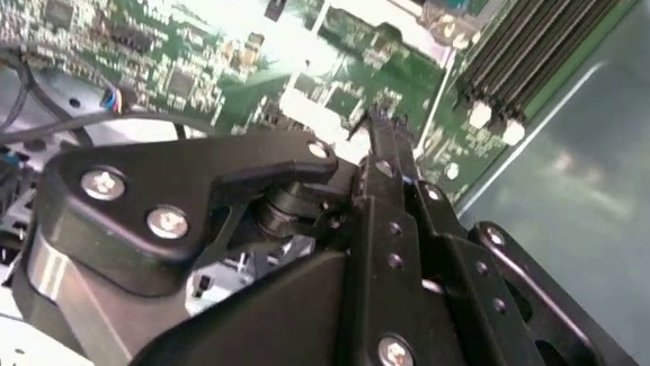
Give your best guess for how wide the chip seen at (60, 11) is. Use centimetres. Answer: 1.2
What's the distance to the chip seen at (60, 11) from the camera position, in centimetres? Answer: 19.5
